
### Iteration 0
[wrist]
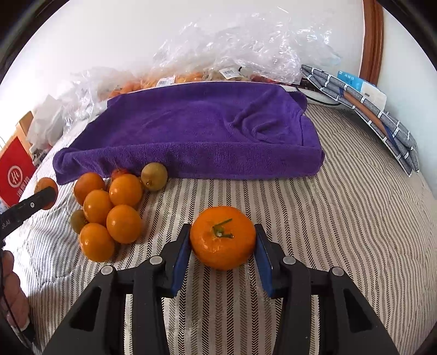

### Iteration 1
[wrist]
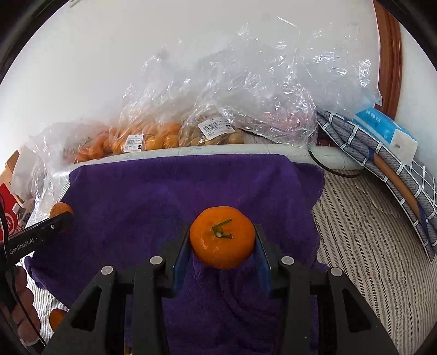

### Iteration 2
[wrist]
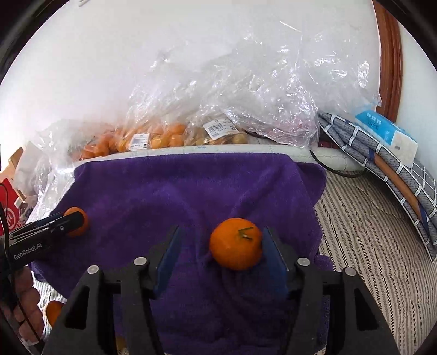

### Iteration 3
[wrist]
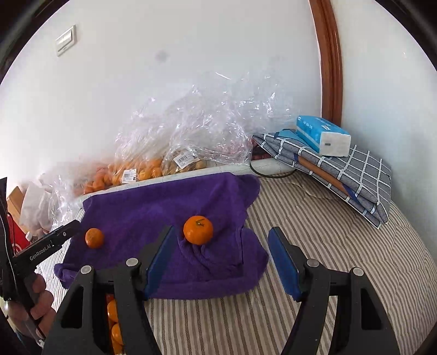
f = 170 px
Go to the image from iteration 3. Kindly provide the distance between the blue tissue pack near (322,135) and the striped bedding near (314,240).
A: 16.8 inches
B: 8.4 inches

B

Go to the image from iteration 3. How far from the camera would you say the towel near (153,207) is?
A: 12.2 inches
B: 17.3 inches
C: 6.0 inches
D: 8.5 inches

A

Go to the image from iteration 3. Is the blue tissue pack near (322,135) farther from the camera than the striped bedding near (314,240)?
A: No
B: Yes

B

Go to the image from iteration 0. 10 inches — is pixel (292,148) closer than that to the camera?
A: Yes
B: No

A

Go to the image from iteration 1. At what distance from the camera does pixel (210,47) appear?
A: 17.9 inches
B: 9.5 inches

B

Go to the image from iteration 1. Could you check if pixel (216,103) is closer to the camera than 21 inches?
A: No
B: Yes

B

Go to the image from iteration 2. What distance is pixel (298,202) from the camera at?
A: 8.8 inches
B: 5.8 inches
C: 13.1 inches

B

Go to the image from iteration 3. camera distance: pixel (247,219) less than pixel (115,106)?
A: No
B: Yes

B

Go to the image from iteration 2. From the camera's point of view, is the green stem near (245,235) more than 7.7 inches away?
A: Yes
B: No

B

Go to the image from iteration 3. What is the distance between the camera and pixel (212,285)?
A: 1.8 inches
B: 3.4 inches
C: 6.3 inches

C

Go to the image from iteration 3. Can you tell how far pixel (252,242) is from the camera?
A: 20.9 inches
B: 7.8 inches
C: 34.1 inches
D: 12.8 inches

B

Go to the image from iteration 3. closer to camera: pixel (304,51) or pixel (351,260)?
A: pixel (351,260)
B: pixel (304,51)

A

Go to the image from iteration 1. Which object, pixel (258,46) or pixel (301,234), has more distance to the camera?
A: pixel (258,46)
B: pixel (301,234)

A

